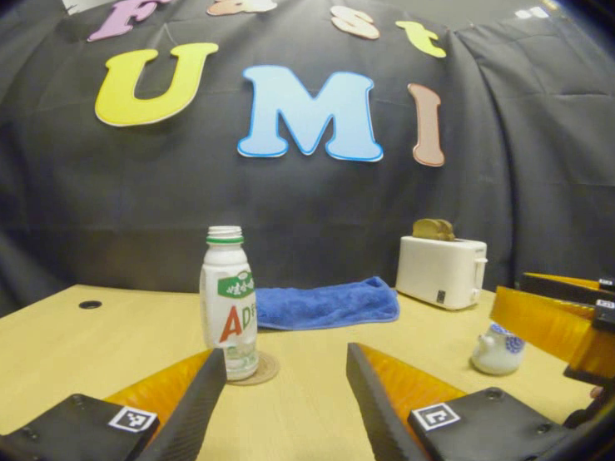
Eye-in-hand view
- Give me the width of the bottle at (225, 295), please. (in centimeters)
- Somewhere near 6.1 centimeters.
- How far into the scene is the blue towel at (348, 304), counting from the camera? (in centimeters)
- Somewhere near 51.4 centimeters.
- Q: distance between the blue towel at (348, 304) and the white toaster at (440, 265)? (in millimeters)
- Somewhere around 241 millimeters.
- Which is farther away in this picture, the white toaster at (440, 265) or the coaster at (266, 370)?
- The white toaster is the more distant one.
